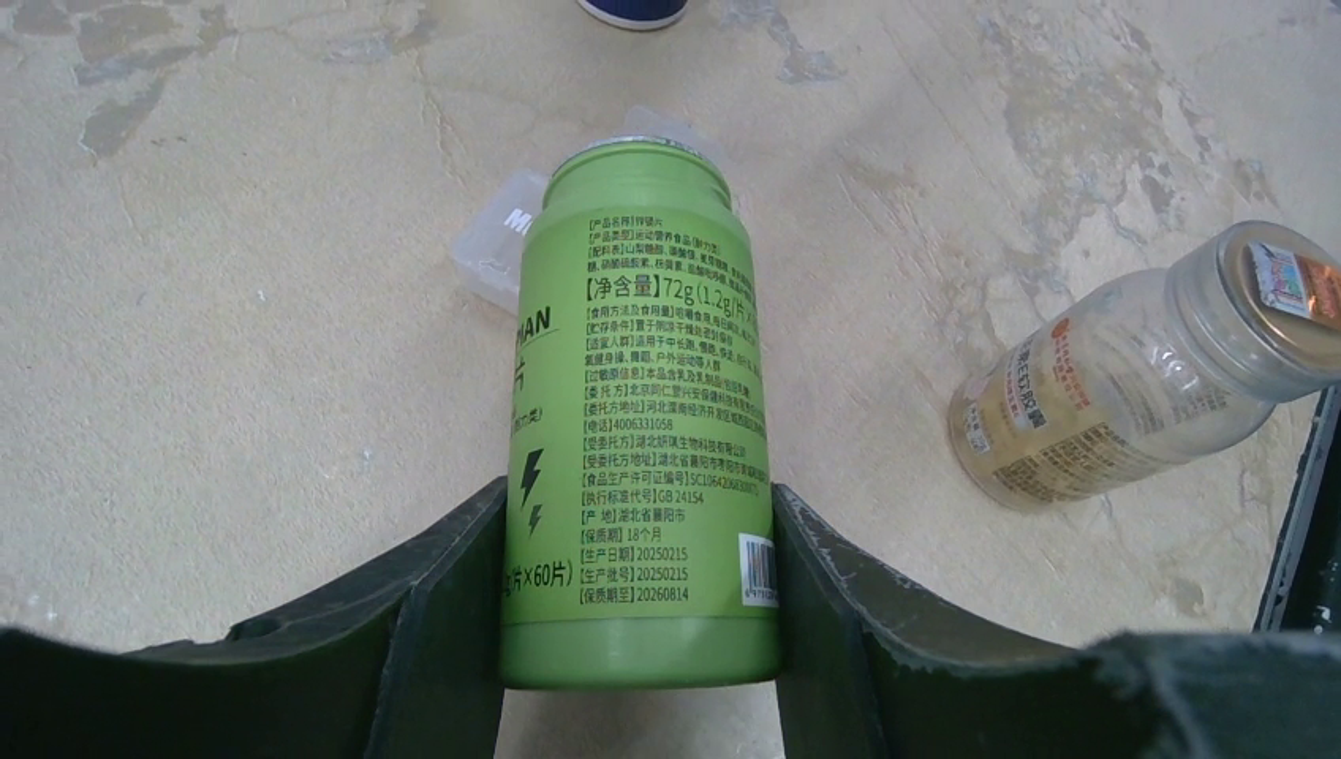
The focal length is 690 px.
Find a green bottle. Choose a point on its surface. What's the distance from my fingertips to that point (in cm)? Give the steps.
Where the fingertips would meet: pixel (645, 495), depth ≈ 14.8 cm
Green bottle: pixel (641, 364), depth ≈ 11.5 cm
Forward = object depth - fingertip depth = 11.5 - 14.8 = -3.3 cm
Right of the fingertips ≈ 0.1 cm
Down from the fingertips ≈ -2.7 cm
Total distance = √(forward² + right² + down²) = √((-3.3)² + 0.1² + (-2.7)²) = 4.3 cm
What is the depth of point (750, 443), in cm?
12.0
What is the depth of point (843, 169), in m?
0.266
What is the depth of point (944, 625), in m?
0.076
